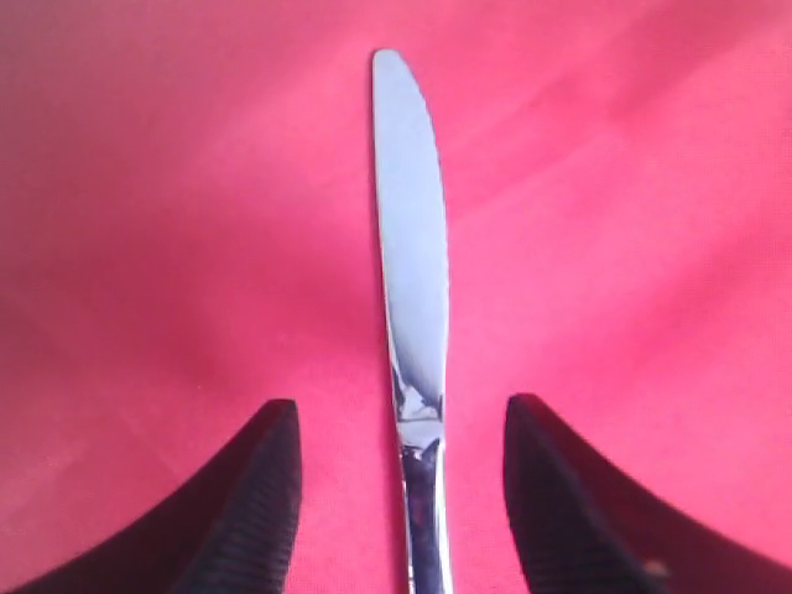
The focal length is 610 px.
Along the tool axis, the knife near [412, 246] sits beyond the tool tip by 4.8 cm.
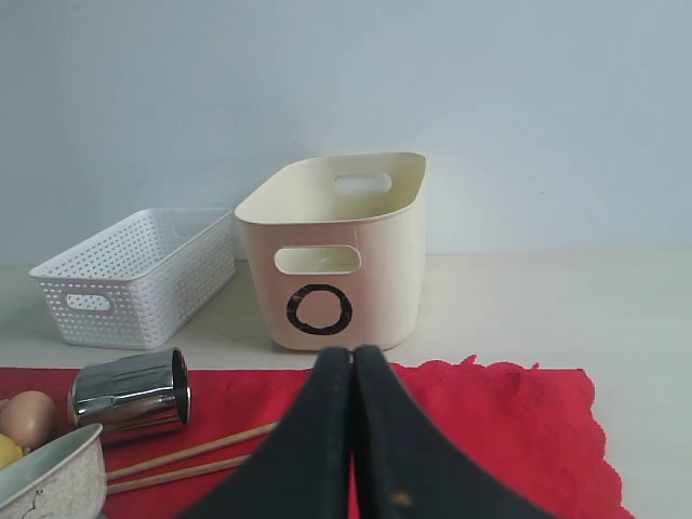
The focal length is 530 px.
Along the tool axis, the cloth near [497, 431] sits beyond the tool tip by 21.6 cm.
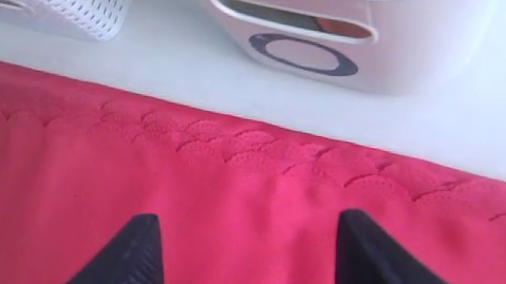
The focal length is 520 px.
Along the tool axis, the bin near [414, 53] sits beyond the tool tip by 12.7 cm.
